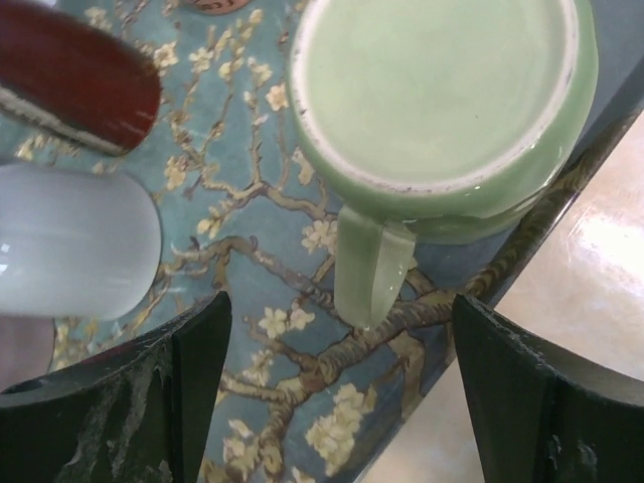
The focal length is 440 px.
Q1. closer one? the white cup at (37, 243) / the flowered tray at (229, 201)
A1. the white cup

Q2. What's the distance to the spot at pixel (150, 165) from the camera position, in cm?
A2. 25.6cm

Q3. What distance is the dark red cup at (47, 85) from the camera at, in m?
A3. 0.211m

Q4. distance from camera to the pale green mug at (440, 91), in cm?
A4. 10.7cm

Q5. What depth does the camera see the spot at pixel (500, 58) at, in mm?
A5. 102mm

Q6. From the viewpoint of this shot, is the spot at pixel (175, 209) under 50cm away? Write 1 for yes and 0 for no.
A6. 1

